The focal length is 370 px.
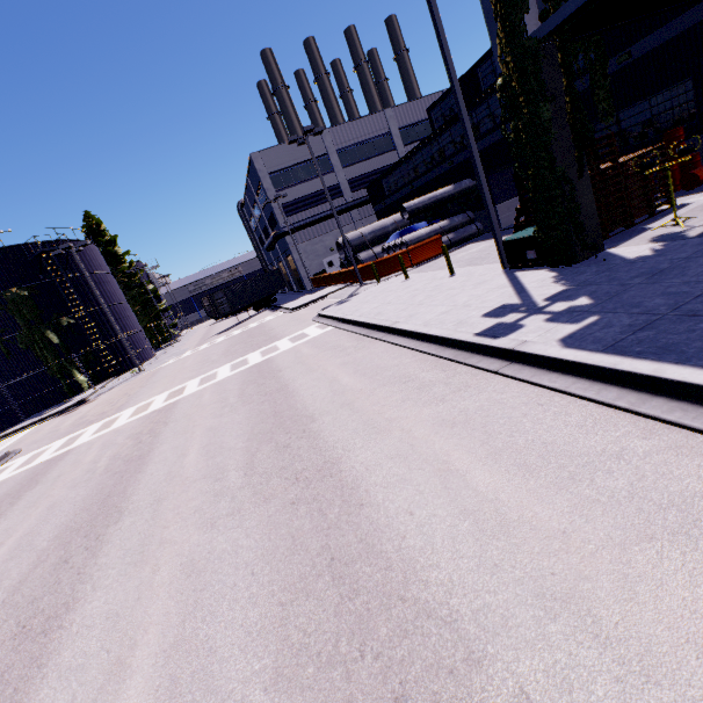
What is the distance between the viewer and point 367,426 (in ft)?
20.2

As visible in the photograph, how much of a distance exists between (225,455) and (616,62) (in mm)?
20249

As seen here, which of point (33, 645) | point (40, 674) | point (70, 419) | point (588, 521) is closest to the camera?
point (588, 521)

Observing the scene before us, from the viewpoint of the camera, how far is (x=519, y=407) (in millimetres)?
5002

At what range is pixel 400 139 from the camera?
4255 cm

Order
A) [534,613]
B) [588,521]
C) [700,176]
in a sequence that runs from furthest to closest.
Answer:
[700,176] > [588,521] > [534,613]

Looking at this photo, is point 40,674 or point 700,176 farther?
point 700,176

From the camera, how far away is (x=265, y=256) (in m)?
62.6

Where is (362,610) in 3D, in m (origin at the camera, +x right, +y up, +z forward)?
(0.09, -2.16, 3.11)

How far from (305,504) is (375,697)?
2.44 meters

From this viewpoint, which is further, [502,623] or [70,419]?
[70,419]

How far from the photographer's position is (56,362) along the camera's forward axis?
2850cm

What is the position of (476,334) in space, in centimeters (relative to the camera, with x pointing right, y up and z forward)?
(245, 33, 737)

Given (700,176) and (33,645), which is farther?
(700,176)

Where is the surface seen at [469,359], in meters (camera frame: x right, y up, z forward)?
(2.19, -0.14, 6.95)

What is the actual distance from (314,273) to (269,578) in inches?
1566

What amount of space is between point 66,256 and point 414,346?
33195 mm

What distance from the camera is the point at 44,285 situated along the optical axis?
28707mm

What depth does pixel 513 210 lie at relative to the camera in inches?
967

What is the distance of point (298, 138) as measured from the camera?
22.8 meters

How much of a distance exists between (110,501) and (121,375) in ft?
97.0

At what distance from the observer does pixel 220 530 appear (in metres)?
4.94

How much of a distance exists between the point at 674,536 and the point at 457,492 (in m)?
1.73
